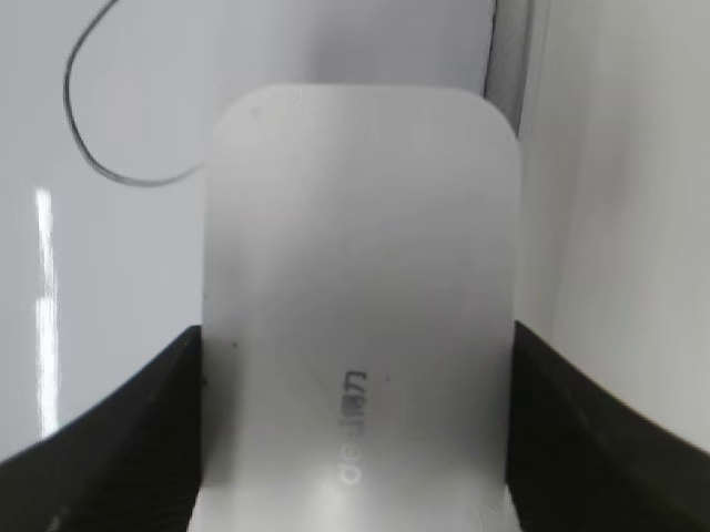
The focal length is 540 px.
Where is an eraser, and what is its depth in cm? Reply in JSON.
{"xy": [361, 311], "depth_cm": 10.4}
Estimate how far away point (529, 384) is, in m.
0.10
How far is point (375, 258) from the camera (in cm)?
10.4
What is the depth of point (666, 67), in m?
0.20
